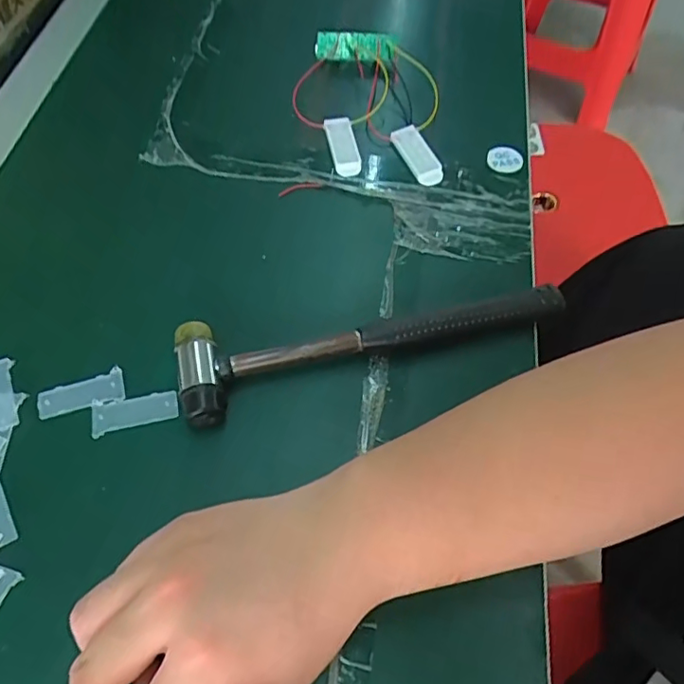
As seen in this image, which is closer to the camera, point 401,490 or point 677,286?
point 401,490

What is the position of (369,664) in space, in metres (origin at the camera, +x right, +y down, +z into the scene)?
(0.013, 0.150, 0.261)

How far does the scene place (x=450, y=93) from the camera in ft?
2.078

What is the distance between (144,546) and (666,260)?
52.7 centimetres

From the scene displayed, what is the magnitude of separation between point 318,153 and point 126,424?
24.4cm

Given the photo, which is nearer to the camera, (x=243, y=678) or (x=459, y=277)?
(x=243, y=678)

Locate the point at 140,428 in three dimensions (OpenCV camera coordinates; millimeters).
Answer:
(-114, 49, 318)

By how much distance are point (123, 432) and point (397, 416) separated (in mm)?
156

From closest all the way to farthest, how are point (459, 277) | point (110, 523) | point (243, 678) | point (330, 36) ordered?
point (243, 678)
point (110, 523)
point (459, 277)
point (330, 36)

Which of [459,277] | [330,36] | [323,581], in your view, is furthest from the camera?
[330,36]

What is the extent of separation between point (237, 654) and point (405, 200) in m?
0.306

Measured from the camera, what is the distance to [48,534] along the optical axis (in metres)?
0.289

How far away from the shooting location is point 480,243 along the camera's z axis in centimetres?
38.8

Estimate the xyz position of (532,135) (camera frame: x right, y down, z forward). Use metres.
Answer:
(0.282, -0.305, 0.827)

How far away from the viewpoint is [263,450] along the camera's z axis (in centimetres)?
32.6

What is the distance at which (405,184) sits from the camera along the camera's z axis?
411 mm

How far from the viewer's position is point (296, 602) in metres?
0.222

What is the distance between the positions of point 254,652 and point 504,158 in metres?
0.375

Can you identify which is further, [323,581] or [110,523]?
[110,523]

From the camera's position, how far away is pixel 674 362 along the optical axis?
0.940ft

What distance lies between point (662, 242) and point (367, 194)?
0.316 m

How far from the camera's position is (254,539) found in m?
0.240

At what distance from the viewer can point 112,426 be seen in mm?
317
